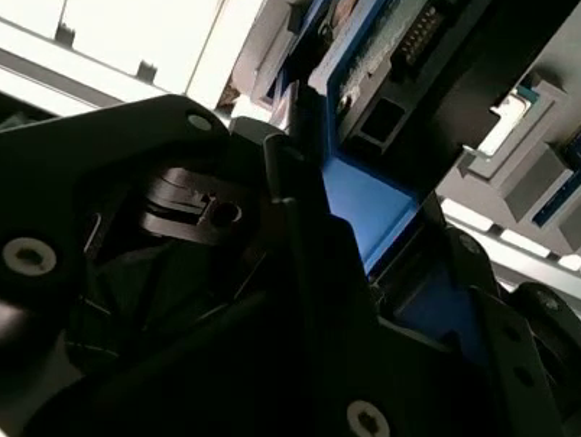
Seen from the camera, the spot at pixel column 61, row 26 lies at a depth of 10.1 inches.
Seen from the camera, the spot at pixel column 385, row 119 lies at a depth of 4.3 inches.
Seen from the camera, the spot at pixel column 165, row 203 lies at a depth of 4.3 inches.
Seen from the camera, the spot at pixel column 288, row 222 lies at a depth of 3.6 inches.
